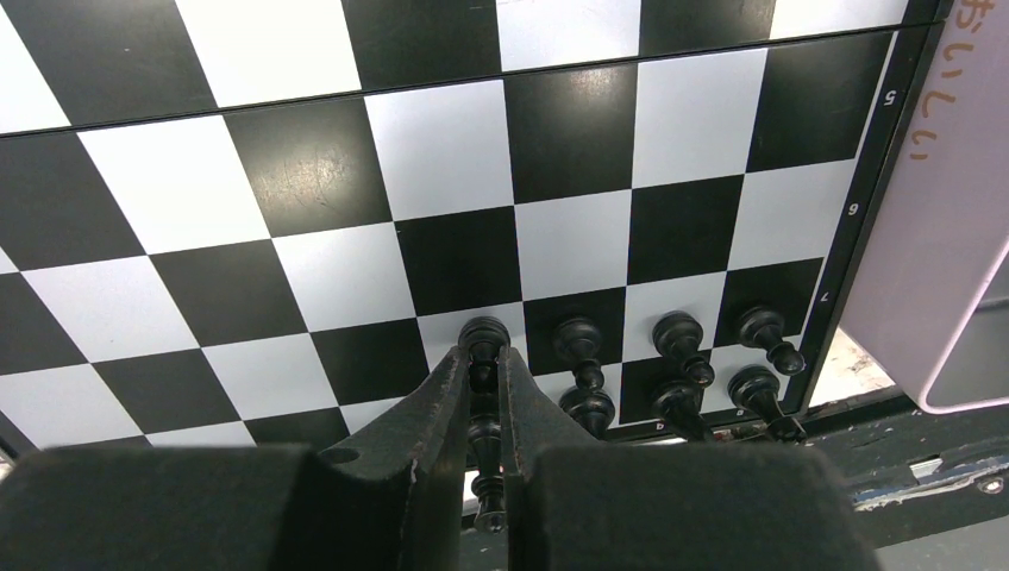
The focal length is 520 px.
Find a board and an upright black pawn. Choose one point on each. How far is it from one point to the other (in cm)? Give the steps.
Board: at (452, 155), depth ≈ 12.5 cm
Upright black pawn: at (483, 336), depth ≈ 15.3 cm
Difference in the image plane ≈ 4.7 cm
Depth difference = 15.3 - 12.5 = 2.8 cm
Distance = √(difference in the image plane² + depth difference²) = √(4.7² + 2.8²) = 5.5 cm
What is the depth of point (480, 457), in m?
0.163
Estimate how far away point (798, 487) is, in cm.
3.2
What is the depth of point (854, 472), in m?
0.263
